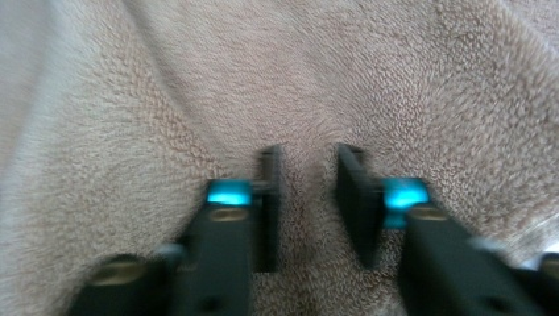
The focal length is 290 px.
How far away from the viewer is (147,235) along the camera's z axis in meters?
0.105

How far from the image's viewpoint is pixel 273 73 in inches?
5.44

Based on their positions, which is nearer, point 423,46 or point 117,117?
point 117,117

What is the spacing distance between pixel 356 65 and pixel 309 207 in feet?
0.258

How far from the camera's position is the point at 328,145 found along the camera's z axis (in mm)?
118

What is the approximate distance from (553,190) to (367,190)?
0.277 feet

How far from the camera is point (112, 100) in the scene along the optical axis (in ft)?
0.441

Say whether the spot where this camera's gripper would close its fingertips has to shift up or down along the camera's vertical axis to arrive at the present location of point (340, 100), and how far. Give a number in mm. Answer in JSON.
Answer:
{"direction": "up", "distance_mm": 32}

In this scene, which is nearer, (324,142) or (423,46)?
(324,142)

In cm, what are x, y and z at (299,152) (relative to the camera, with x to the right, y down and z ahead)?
(0.8, -0.2, 11.7)

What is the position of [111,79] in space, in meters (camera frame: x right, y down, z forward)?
(-0.083, -0.039, 0.141)

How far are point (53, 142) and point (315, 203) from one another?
0.117 m

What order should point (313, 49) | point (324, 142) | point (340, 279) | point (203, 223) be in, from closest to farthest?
point (203, 223) → point (340, 279) → point (324, 142) → point (313, 49)

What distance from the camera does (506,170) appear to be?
4.51 inches

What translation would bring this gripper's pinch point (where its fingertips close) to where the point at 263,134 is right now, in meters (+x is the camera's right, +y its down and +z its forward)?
(-0.016, -0.016, 0.008)

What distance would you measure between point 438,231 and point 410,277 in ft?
0.040

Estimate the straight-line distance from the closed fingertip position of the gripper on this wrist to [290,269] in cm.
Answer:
3.5

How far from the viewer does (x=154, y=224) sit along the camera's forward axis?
0.348 ft

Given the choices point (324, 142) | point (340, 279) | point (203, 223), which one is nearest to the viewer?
point (203, 223)

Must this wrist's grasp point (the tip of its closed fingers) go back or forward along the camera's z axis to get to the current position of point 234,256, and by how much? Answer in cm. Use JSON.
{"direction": "back", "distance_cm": 5.4}

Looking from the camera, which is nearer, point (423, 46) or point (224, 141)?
point (224, 141)

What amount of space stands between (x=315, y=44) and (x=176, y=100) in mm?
76

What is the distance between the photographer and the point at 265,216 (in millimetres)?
81

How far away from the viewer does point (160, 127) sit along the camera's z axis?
124mm

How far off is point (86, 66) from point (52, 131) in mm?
40

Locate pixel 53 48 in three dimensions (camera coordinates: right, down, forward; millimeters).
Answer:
(-128, -62, 161)

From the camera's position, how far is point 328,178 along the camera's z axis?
11.2cm
